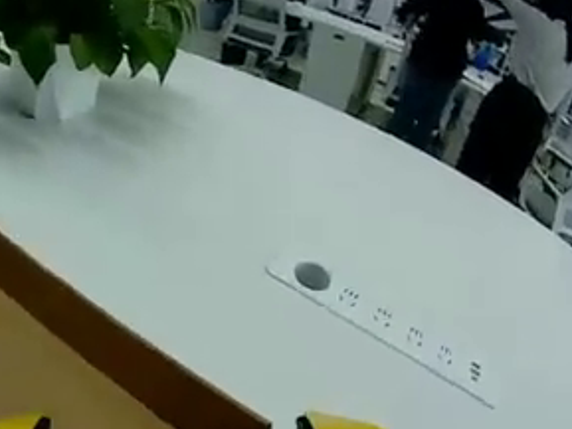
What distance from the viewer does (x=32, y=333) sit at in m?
0.246

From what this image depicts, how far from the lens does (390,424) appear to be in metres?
0.317

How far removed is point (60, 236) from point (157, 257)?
0.333 ft

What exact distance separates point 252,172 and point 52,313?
37.0cm

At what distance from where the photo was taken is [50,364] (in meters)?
0.229

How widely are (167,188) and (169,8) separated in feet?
0.893

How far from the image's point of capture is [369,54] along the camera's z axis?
118.09 inches

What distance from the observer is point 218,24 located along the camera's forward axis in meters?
4.276

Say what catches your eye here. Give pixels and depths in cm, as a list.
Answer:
- lid (60, 424): 18.7 cm

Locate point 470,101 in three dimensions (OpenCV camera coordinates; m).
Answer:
(1.314, -0.765, 2.631)

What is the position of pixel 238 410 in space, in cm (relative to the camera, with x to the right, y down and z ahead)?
(-2.4, 12.0, 23.5)

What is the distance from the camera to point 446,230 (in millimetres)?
637

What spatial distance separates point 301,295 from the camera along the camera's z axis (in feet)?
1.349

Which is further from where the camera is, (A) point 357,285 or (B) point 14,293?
(A) point 357,285

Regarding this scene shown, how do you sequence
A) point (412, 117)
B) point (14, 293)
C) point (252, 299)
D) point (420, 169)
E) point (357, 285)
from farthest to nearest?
point (412, 117) → point (420, 169) → point (357, 285) → point (252, 299) → point (14, 293)

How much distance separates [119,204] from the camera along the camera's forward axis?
43.8 cm

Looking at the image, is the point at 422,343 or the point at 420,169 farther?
the point at 420,169

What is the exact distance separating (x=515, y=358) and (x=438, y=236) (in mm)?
227
